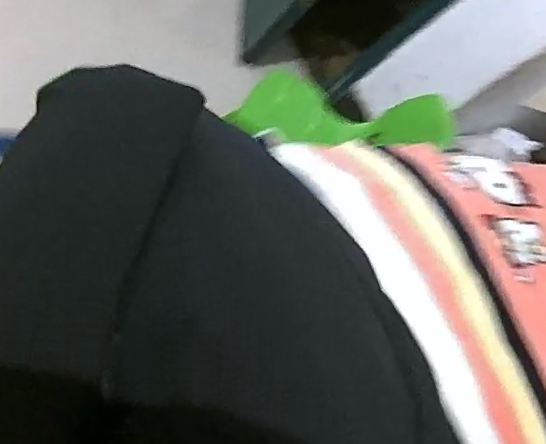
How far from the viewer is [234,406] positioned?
0.070 meters

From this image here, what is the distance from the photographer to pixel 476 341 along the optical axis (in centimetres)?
33.5

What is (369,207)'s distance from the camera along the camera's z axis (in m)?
0.352

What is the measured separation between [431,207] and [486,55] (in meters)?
0.810

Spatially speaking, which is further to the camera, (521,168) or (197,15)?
(197,15)

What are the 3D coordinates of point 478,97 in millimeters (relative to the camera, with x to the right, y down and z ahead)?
(471, -319, 1074)

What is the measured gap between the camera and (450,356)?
30.7cm

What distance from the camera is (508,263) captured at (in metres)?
0.460

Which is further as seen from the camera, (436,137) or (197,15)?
(197,15)

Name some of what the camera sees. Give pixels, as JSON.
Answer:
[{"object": "jacket", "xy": [190, 387]}]

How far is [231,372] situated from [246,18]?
1.405 m

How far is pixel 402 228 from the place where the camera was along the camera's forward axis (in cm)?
36.1

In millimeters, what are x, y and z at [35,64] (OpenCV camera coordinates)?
(-511, -352, 907)

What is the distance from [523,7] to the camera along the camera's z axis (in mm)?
945

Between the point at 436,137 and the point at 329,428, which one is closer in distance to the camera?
the point at 329,428

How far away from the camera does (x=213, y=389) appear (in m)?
0.071

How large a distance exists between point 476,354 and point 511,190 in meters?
0.333

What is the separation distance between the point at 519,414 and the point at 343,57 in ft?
4.038
